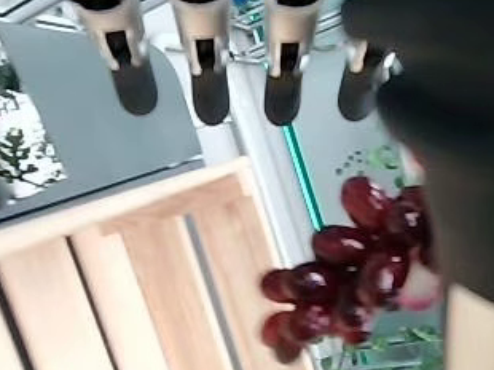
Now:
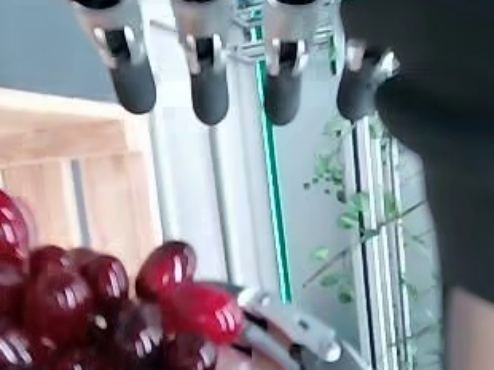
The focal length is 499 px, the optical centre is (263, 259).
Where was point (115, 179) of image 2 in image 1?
[229, 222]
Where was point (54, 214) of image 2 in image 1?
[177, 264]
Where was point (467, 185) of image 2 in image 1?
on the gripper
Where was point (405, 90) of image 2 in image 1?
on the gripper
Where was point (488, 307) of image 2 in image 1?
on the gripper
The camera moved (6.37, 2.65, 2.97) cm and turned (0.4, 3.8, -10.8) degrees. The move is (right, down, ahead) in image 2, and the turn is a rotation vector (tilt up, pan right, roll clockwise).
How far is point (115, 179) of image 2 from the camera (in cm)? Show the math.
Match in image 1: (229, 222)
Lens distortion: small
Corrected for the turn = (229, 222) rotated by (-0.4, -3.8, 10.8) degrees = (203, 216)
Shift in x = 203 − 115 = 88 px
Pixels from centre = 203 − 263 = -60 px
Depth = (focal length × move right − pixels from centre × move ahead) / shift = (499 × 6.37 − (-60) × 2.97) / 88 = (3178.63 − (-178.2)) / 88 = 3356.83 / 88 = 38.1 cm
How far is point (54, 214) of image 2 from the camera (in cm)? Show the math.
Match in image 1: (177, 264)
Lens distortion: small
Corrected for the turn = (177, 264) rotated by (-0.4, -3.8, 10.8) degrees = (143, 248)
Shift in x = 143 − 54 = 89 px
Pixels from centre = 143 − 263 = -120 px
Depth = (focal length × move right − pixels from centre × move ahead) / shift = (499 × 6.37 − (-120) × 2.97) / 89 = (3178.63 − (-356.4)) / 89 = 3535.03 / 89 = 39.7 cm
